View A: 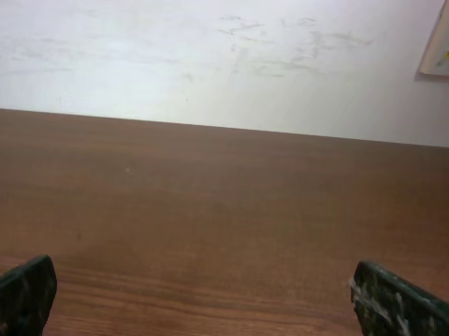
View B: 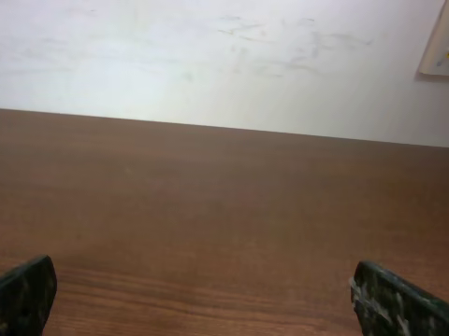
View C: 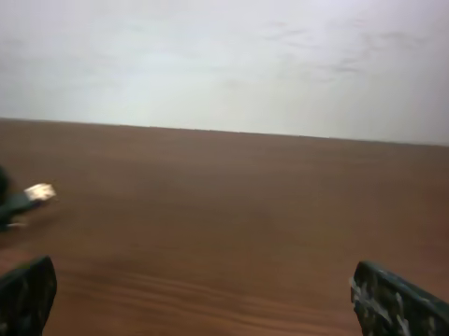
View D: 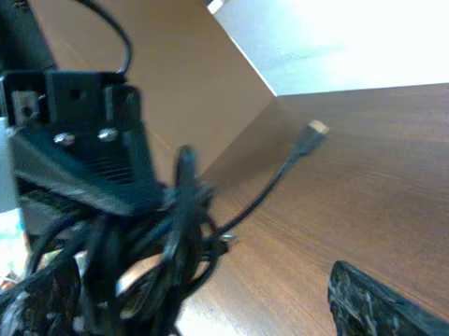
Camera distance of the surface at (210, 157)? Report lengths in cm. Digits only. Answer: 106.4
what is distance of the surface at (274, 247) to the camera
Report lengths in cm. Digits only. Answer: 56.9
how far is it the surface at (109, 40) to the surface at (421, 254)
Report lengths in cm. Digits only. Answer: 91.3
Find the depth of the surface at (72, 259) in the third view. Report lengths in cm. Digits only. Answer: 32.3
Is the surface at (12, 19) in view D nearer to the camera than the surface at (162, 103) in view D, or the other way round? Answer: surface at (12, 19) in view D
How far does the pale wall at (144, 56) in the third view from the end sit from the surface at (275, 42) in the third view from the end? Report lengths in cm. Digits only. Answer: 24.1
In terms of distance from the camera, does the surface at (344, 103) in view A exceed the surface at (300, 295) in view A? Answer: yes
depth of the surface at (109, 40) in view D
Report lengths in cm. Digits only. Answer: 88.7
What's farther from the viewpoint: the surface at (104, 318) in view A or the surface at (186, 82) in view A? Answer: surface at (186, 82) in view A
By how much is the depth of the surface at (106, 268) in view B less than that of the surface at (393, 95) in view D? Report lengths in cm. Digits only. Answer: 36.6
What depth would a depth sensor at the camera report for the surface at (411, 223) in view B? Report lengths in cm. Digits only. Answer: 40.9
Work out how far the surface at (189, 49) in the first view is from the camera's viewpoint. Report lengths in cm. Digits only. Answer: 55.1
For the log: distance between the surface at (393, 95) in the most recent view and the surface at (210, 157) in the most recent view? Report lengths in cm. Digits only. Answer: 58.8
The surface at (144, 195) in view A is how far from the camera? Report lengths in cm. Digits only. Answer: 40.6
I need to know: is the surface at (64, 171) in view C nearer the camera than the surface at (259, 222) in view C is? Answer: no
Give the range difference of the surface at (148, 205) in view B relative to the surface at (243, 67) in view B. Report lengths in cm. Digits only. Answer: -17.9
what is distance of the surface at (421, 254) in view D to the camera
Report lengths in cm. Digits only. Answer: 39.1
